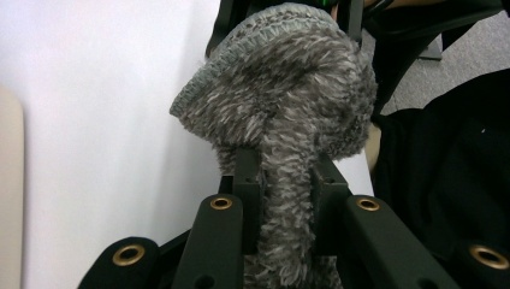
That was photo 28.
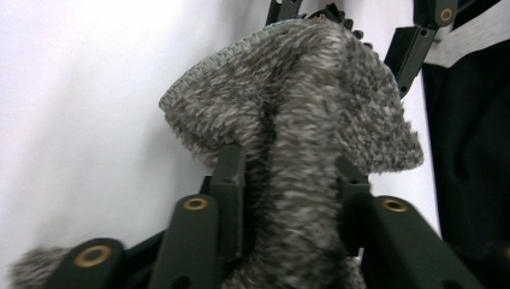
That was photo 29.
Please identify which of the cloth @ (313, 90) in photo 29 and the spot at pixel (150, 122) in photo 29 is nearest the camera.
The cloth @ (313, 90) in photo 29
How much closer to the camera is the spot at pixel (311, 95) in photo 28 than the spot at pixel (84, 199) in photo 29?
4.7 centimetres
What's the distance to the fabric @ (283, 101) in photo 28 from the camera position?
8.8 centimetres
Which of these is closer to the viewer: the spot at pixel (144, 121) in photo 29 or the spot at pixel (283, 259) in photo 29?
The spot at pixel (283, 259) in photo 29
